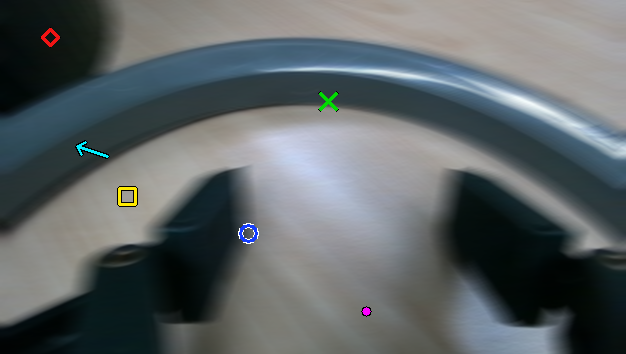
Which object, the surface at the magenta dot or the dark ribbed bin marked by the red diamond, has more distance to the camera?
dark ribbed bin marked by the red diamond
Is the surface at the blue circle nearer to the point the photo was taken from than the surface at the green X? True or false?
true
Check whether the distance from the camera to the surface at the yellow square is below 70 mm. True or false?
false
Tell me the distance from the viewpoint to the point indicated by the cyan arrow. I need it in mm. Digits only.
110
